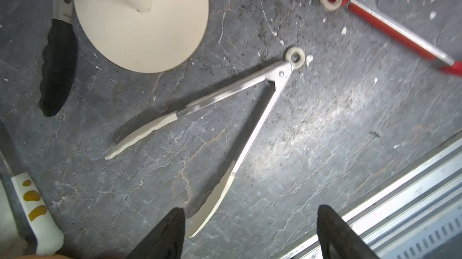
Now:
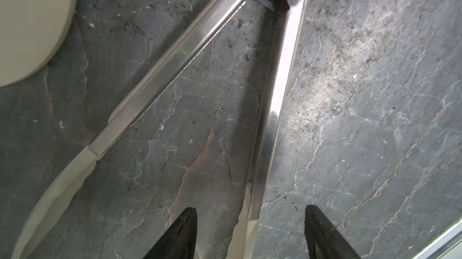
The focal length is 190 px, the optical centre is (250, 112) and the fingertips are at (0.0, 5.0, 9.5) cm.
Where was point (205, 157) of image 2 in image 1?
[216, 140]
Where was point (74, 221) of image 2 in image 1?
[129, 151]
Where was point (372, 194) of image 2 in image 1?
[292, 190]
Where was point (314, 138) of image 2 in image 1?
[271, 149]
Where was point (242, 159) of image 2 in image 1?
[234, 147]
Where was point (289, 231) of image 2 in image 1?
[243, 198]
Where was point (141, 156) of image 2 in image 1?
[185, 128]
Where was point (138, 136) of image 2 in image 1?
[188, 117]
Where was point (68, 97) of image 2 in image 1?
[165, 87]
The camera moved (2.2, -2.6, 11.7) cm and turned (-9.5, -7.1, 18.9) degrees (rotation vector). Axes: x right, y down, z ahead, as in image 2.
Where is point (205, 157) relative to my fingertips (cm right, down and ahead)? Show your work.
In image 1: (216, 140)
Lens distortion: small
Corrected for the turn = (216, 140) rotated by (9.5, 7.1, -18.9) degrees = (245, 114)
Shift in y = 114 − 157 = -43 px
Pixels from centre = 114 − 112 = 2 px
Depth = (focal length × move down − pixels from centre × move ahead) / shift = (190 × (-2.6) − 2 × 11.7) / (-43) = (-494 − 23.4) / (-43) = -517.4 / (-43) = 12.0 cm
Right of the camera ≈ -2.9 cm
Down from the camera ≈ 2.7 cm
From the fingertips = (right, down, depth) − fingertips = (-2.9, 2.7, 12.0) − (0.0, 5.0, 9.5) = (-2.9, -2.3, 2.5) cm
If I closed now, would that point be between the fingertips? no
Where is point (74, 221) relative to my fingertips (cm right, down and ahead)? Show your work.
In image 1: (129, 151)
Lens distortion: small
Corrected for the turn = (129, 151) rotated by (9.5, 7.1, -18.9) degrees = (175, 148)
Shift in x = 175 − 74 = 101 px
Pixels from centre = 175 − 250 = -75 px
Depth = (focal length × move right − pixels from centre × move ahead) / shift = (190 × 2.2 − (-75) × 11.7) / 101 = (418 − (-877.5)) / 101 = 1295.5 / 101 = 12.8 cm
Right of the camera ≈ -11.9 cm
Down from the camera ≈ 6.9 cm
From the fingertips = (right, down, depth) − fingertips = (-11.9, 6.9, 12.8) − (0.0, 5.0, 9.5) = (-11.9, 1.9, 3.3) cm
If I closed now, would that point be between the fingertips? no
